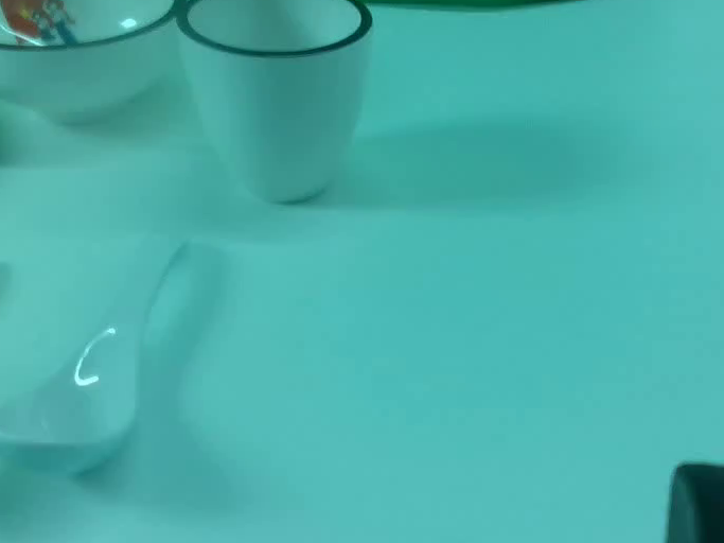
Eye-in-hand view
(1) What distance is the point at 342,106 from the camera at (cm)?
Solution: ~40.2 centimeters.
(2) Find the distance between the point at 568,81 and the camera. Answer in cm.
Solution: ~53.9 centimeters.
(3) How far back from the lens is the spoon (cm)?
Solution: ~33.1 centimeters.
